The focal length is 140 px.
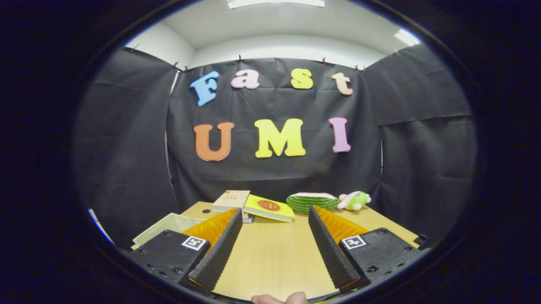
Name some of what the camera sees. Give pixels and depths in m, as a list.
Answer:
- small pink-and-green plush toy [355,200]: 0.632 m
- wooden table [270,257]: 0.362 m
- watermelon-slice plush [312,201]: 0.683 m

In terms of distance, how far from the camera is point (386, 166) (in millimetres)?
851

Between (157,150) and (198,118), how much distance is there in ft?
1.496

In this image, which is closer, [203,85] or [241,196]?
[241,196]

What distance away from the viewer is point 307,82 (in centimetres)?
90.5

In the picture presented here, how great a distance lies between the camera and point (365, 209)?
24.50 inches

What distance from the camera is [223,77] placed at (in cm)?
89.3

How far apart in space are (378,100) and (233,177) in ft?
4.453

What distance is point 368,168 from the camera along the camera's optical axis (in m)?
0.918

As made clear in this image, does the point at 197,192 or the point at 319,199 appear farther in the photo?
the point at 197,192

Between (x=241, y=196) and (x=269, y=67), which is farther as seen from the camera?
(x=269, y=67)

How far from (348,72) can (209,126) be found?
1302mm

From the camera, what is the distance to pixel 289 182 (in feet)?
3.059

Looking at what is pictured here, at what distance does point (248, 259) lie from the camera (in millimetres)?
343

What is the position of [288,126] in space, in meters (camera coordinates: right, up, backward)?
(0.085, 0.239, -0.925)

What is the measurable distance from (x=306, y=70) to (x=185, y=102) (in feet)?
3.417

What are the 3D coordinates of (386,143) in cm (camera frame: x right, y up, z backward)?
(87.9, 12.8, -84.1)

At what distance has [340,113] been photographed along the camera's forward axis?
910 millimetres
